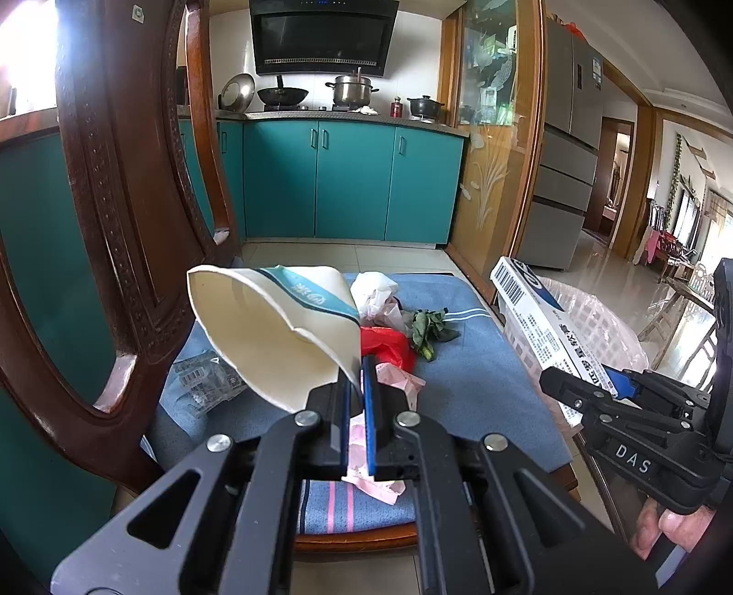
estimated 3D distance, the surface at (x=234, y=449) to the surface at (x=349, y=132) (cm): 156.2
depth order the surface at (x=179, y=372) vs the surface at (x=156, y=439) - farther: surface at (x=179, y=372)
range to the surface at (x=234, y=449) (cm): 6.0
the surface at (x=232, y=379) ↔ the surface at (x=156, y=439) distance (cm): 9.6
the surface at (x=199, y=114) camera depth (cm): 29.4
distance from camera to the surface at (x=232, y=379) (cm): 23.9
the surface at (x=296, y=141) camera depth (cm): 133.1
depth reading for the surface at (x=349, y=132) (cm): 133.2
